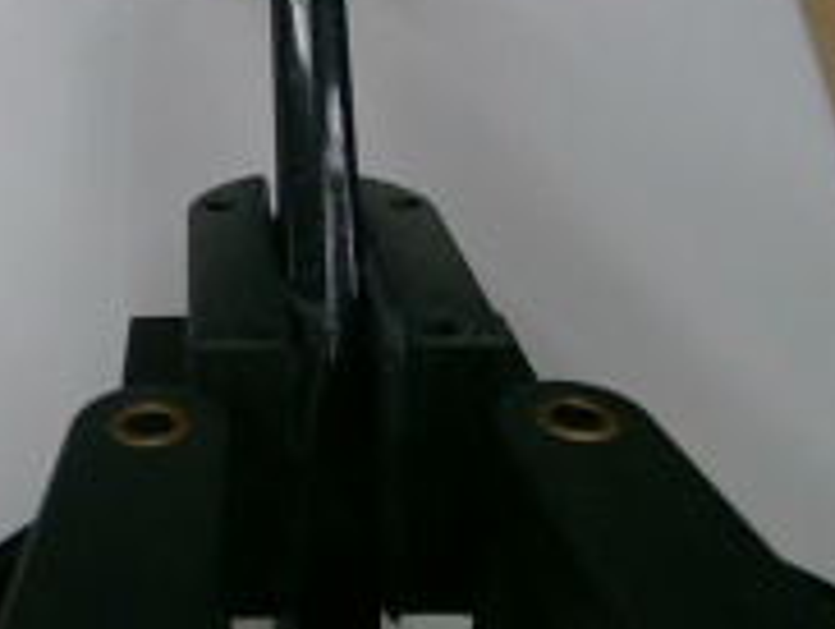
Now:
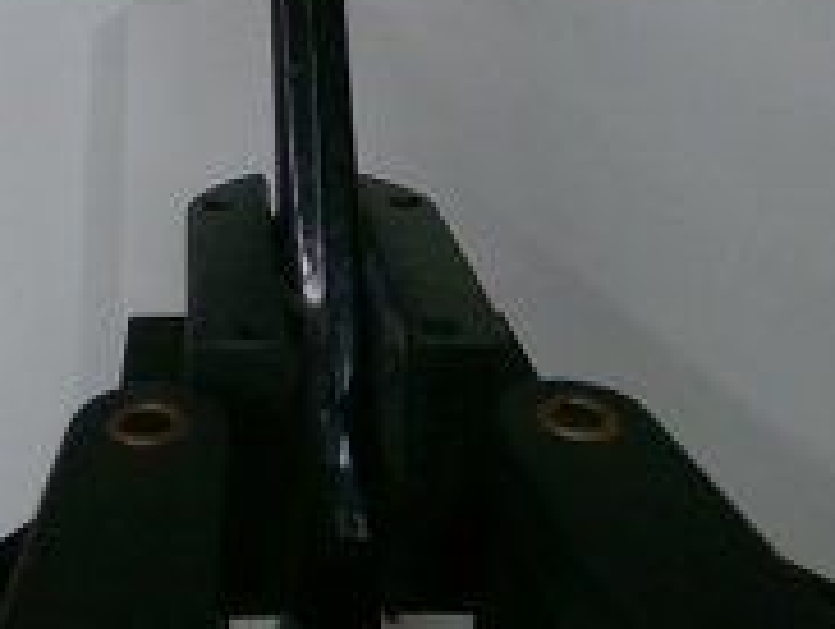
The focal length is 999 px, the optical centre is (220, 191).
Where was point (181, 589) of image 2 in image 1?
on the gripper
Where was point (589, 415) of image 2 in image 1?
on the gripper
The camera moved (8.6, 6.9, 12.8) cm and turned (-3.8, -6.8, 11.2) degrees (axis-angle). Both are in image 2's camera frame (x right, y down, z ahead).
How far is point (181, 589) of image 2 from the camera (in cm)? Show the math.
Same point in image 1: it moves with the camera, so can't triangulate
Depth by eye ≈ 5.6 cm
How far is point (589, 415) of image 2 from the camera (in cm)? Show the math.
Same point in image 1: it moves with the camera, so can't triangulate
Depth by eye ≈ 7.2 cm
